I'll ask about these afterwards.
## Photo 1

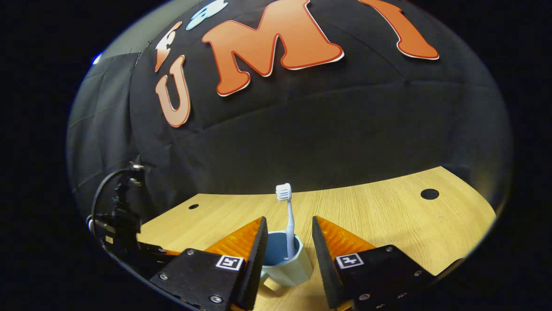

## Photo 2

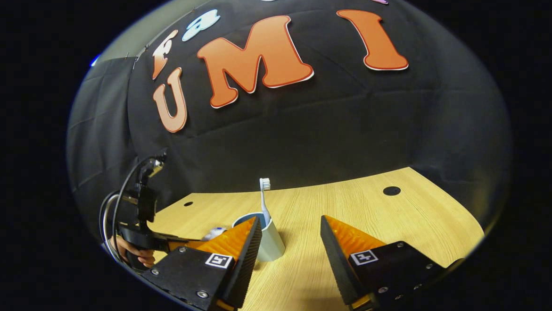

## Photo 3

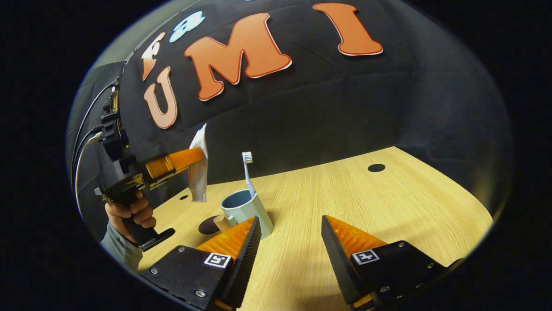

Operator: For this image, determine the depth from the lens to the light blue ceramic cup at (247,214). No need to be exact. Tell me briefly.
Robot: 237 millimeters.
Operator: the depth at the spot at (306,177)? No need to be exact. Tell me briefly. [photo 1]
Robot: Estimated at 467 millimeters.
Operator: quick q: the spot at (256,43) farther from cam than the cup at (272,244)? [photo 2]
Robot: yes
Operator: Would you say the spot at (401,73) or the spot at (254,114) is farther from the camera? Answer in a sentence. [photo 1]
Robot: The spot at (254,114) is further.
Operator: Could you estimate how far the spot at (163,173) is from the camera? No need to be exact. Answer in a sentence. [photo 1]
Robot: It's roughly 641 millimeters from the lens.
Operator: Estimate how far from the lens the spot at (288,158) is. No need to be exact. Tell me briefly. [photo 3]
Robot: 571 millimeters, roughly.
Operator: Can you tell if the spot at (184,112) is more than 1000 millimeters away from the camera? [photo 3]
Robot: no
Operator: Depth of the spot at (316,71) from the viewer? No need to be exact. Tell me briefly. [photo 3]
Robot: 382 millimeters, roughly.
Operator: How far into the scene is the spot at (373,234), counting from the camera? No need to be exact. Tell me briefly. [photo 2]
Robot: Maybe 212 millimeters.
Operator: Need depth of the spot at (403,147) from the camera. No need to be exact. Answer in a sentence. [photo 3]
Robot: It's roughly 414 millimeters from the lens.
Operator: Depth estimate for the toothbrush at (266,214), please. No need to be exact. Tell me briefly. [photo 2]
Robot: Approximately 246 millimeters.
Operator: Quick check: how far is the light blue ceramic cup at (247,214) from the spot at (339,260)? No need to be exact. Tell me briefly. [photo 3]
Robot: approx 192 millimeters
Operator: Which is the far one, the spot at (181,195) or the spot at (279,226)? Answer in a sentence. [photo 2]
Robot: The farther one is the spot at (181,195).
